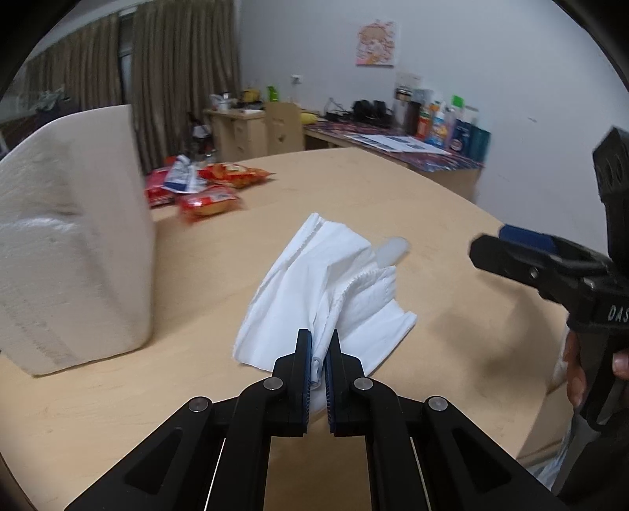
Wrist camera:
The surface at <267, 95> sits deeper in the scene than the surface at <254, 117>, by 0.708 m.
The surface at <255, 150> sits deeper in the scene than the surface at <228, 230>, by 1.171 m.
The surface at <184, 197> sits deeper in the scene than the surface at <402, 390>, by 0.125 m.
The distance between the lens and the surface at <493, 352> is 0.151 m.
